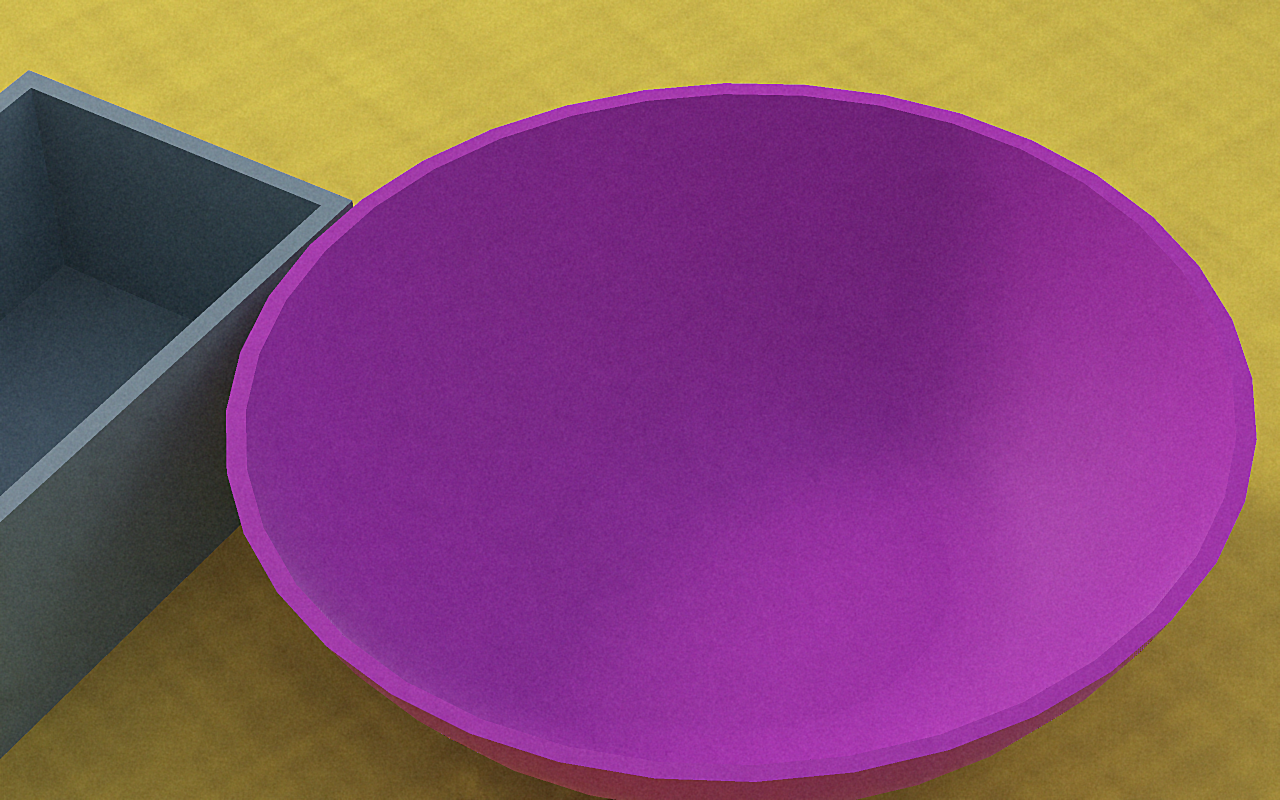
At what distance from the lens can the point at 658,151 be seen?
587 millimetres

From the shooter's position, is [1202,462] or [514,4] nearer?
[1202,462]

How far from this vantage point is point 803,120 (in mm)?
585

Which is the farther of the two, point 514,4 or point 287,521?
point 514,4

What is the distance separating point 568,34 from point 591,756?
0.23 meters

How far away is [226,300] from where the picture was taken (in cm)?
55.1

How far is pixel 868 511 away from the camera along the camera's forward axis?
566 millimetres

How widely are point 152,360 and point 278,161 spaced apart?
0.11 meters

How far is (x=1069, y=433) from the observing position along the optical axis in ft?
1.84

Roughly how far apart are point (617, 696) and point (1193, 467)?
0.09 m

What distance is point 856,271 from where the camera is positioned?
58.7 cm

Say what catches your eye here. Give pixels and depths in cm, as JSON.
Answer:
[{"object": "bowl", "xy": [740, 441], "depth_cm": 57.9}]

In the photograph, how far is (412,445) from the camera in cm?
56.4

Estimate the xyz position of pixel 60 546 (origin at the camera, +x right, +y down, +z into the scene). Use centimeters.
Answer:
(-8.7, 2.2, 53.2)

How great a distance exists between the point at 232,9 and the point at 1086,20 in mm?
164

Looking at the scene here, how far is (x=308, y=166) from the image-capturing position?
643 mm

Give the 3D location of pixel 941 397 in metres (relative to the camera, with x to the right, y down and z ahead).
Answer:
(0.049, 0.000, 0.577)

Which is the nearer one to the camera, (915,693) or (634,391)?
(915,693)
